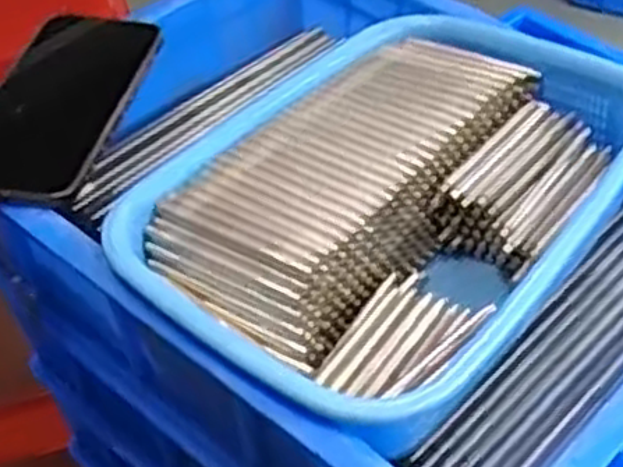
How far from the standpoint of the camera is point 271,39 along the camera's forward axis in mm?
701

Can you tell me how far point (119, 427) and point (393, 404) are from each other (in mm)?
298

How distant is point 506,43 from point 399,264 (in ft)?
0.563

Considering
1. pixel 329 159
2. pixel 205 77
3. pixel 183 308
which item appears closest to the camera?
pixel 183 308

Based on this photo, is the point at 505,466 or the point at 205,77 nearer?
the point at 505,466

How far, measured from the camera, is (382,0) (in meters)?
0.656

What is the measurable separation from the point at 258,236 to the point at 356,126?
4.35 inches

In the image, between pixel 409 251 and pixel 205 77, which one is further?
pixel 205 77

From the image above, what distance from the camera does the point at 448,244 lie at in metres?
0.542

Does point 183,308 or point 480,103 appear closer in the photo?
point 183,308

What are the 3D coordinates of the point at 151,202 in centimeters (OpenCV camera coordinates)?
(-8.0, -1.5, 48.9)

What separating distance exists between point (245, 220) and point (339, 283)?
5.7 centimetres

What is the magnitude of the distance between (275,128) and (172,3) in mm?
150

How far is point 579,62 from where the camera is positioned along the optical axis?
55.1 centimetres

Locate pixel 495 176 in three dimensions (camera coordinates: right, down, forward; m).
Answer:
(0.104, -0.032, 0.527)

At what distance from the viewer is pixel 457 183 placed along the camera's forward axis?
1.707ft

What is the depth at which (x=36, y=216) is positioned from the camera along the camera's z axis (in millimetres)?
496

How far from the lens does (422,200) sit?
52.3cm

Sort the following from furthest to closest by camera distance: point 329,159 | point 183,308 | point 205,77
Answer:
1. point 205,77
2. point 329,159
3. point 183,308

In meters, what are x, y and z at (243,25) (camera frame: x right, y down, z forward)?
(-0.047, -0.146, 0.684)

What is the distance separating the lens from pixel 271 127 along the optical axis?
1.760 ft

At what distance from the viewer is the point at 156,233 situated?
0.483 meters

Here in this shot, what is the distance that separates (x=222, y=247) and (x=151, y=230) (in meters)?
0.039
